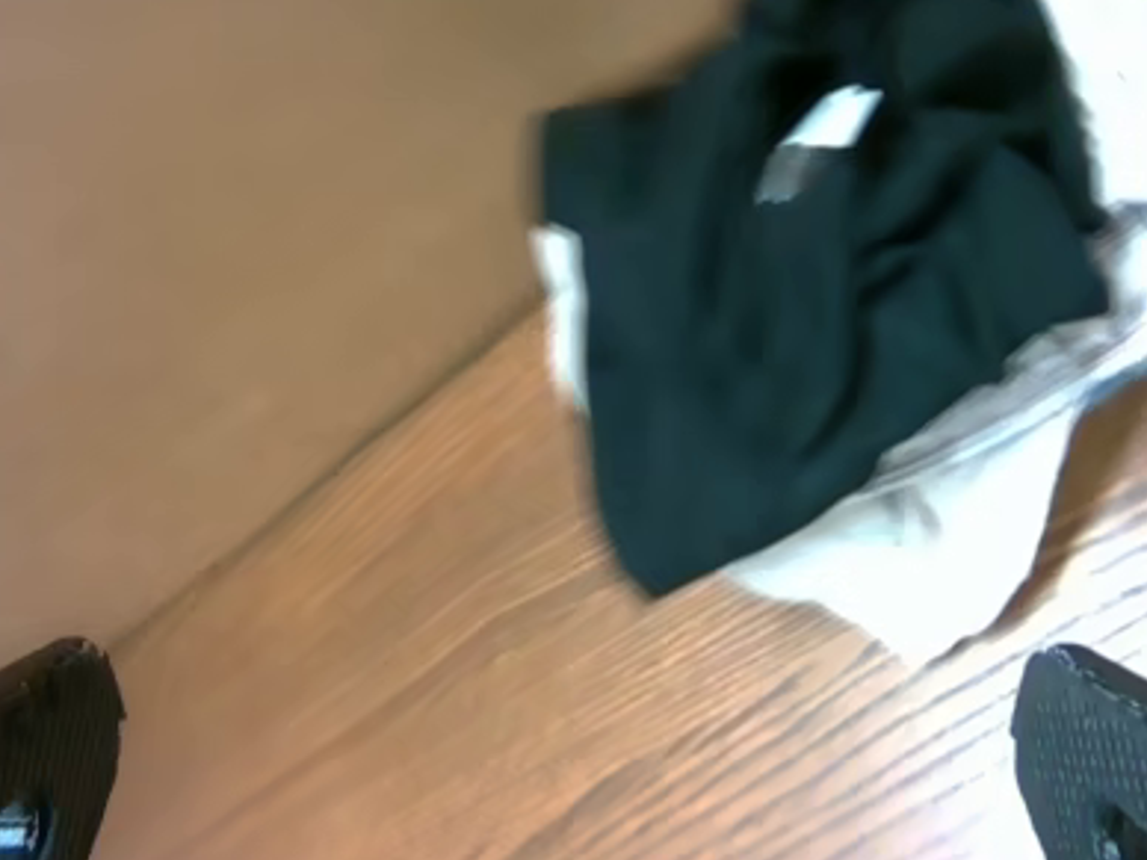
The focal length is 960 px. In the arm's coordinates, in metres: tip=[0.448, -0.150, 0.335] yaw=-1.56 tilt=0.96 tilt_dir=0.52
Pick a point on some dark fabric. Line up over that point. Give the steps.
Dark fabric: at (799, 320)
Where the gripper would land: (1089, 713)
Offset right in the image ≈ -0.040 m
Offset up in the image ≈ 0.112 m
Image right, in the arm's axes = (cos(yaw), sin(yaw)) = (cos(-1.56), sin(-1.56)) = (0.011, -1.000)
Image up, in the arm's axes = (-sin(yaw), cos(yaw)) = (1.000, 0.011)
Move = offset right * image right + offset up * image up = -0.040 * (0.011, -1.000) + 0.112 * (1.000, 0.011) = (0.112, 0.041) m
Goal = tip + move = (0.448, -0.150) + (0.112, 0.041) = (0.560, -0.109) m
Distance to move = sqrt(0.112^2 + 0.041^2) = 0.119 m
Already lined up (within 0.02 m)? 0.119 >= 0.02, so no
